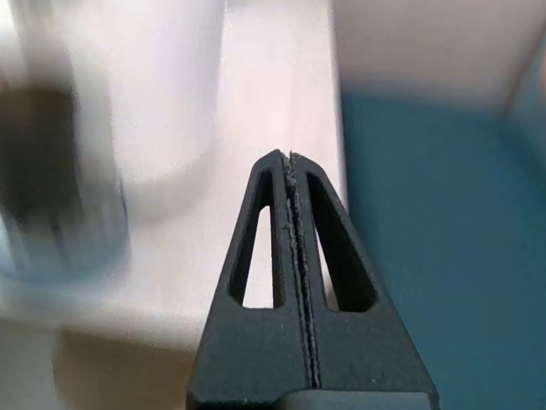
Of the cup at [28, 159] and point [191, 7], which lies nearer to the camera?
cup at [28, 159]
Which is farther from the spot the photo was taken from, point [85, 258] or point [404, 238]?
point [404, 238]
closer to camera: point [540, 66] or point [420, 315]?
point [420, 315]
